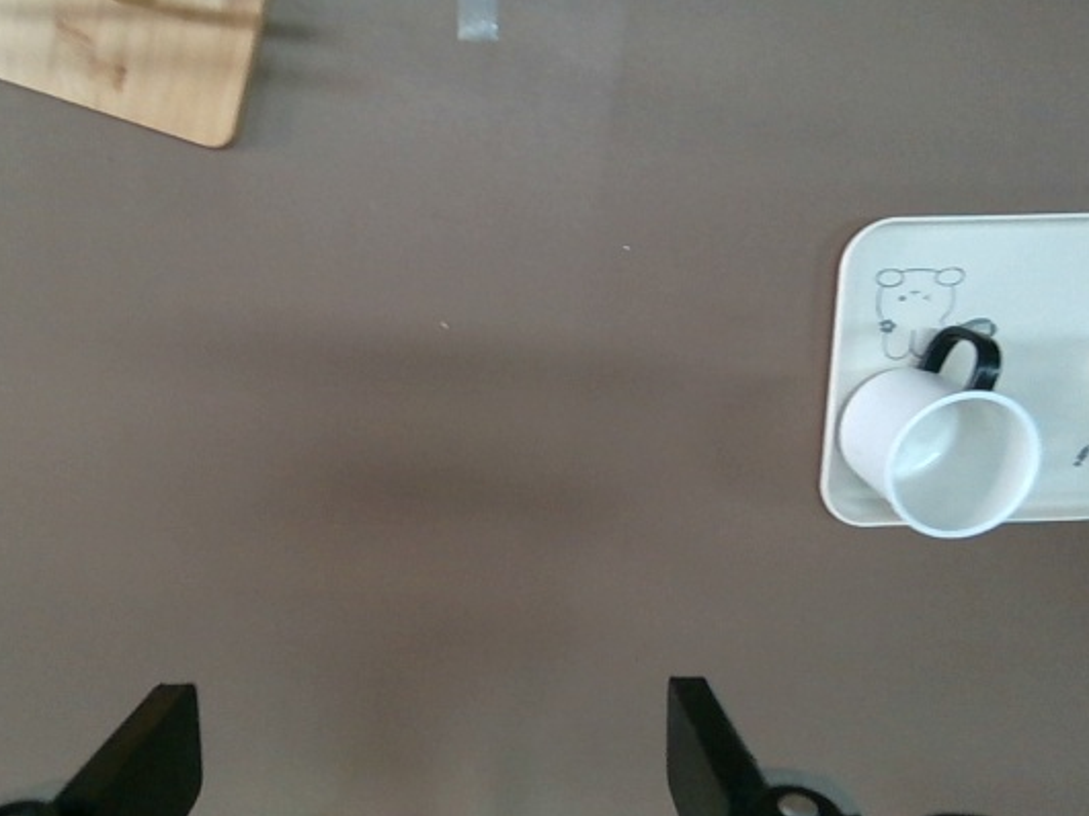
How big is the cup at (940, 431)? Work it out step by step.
True size ~ 11.6 cm
Opposite edges: (898, 369), (1002, 521)
Size in the image = sqrt((1002 - 898)**2 + (521 - 369)**2) = 184 px
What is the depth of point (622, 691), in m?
0.614
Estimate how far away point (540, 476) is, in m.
0.567
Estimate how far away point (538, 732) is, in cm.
62.3
